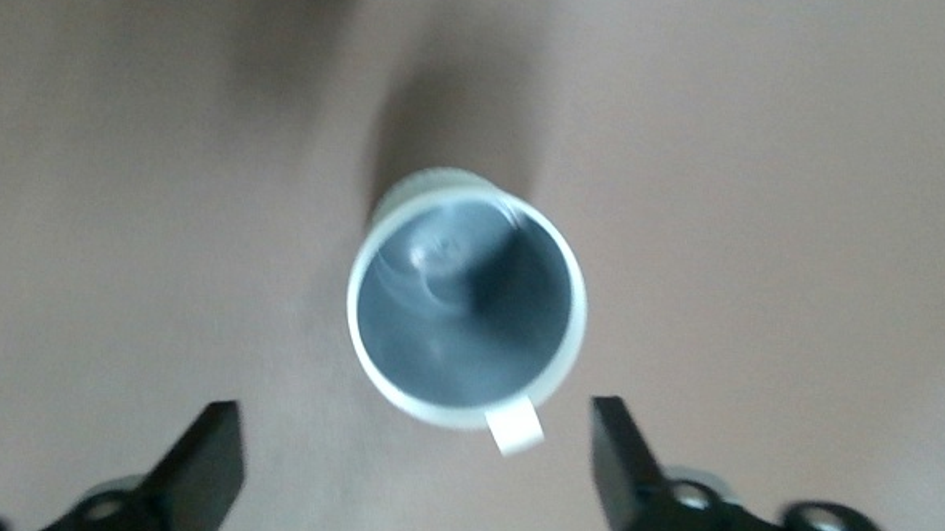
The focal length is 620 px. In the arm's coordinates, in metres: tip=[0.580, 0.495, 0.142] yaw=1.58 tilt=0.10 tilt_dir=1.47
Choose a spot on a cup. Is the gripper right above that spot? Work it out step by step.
Cup: at (467, 302)
Spot straight below the gripper: (406, 286)
Error right in the image ≈ 0.027 m
Error up in the image ≈ -0.009 m
Image right, in the arm's axes = (cos(yaw), sin(yaw)) = (cos(1.58), sin(1.58)) = (-0.009, 1.000)
Image up, in the arm's axes = (-sin(yaw), cos(yaw)) = (-1.000, -0.009)
Move = error right × image right + error up × image up = 0.027 × (-0.009, 1.000) + (-0.009) × (-1.000, -0.009) = (0.009, 0.027) m
New position = tip + move = (0.580, 0.495) + (0.009, 0.027) = (0.589, 0.522) m
Distance to move = √(0.009² + 0.027²) = 0.028 m
Lined up (within 0.02 m)? 0.028 ≥ 0.02, so no
